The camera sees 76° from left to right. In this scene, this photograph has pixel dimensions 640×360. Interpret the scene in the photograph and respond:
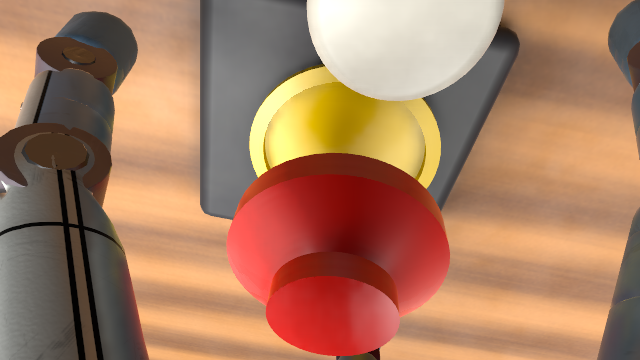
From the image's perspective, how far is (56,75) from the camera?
0.283 feet

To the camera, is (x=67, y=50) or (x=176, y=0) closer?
(x=67, y=50)

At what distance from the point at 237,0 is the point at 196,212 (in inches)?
4.89

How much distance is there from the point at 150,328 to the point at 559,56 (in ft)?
1.011

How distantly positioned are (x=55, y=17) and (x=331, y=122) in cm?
12.2

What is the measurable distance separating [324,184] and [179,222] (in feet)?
0.507

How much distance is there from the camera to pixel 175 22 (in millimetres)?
166

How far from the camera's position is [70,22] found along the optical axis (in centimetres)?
10.4

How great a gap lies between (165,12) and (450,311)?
0.763 ft

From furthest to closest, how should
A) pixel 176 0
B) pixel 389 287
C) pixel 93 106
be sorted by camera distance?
pixel 176 0
pixel 389 287
pixel 93 106

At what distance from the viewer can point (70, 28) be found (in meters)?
0.101

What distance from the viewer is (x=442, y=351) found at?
292 mm

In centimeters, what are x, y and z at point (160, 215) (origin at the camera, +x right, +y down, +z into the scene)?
(-9.1, 2.0, 23.3)

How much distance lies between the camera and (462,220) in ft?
0.710

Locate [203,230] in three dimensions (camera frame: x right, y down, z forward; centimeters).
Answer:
(-6.8, 2.9, 23.7)

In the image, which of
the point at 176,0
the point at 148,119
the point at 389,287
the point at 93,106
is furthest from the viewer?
the point at 148,119

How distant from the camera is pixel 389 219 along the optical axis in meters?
0.107

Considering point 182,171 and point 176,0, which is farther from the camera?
point 182,171

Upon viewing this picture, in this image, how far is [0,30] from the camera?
0.571 feet

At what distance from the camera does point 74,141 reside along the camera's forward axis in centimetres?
7.4

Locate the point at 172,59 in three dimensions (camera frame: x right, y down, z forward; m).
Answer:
(-0.063, -0.052, 0.175)

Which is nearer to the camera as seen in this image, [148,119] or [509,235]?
[148,119]

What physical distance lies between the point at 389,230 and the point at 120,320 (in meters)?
0.068
